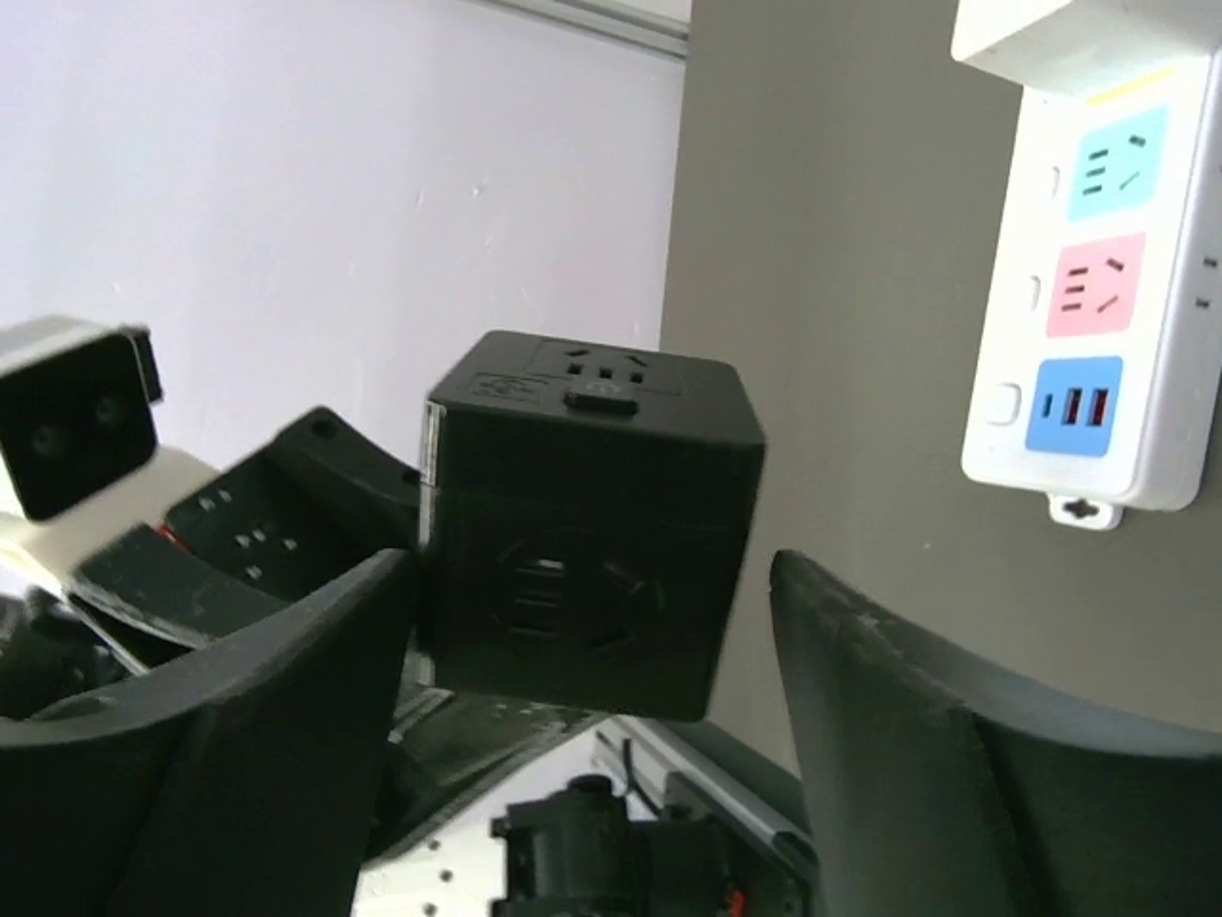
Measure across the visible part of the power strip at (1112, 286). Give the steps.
True size ≈ 15.8 cm
Endpoints: (1072, 523), (1149, 73)
Apparent size = √((1149 − 1072)² + (523 − 73)²) = 457 px
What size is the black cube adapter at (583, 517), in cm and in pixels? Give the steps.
True size ≈ 7.3 cm
Endpoints: (557, 702), (607, 348)
Apparent size = √((607 − 557)² + (702 − 348)²) = 358 px
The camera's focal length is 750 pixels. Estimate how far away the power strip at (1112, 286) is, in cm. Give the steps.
Distance from the camera = focal length × true size / apparent size = 750 × 15.8 / 457 = 25.9 cm
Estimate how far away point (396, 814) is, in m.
0.18
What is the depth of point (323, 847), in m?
0.10
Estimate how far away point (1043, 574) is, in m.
0.30
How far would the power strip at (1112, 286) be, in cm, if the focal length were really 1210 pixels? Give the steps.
Distance from the camera = focal length × true size / apparent size = 1210 × 15.8 / 457 = 41.8 cm
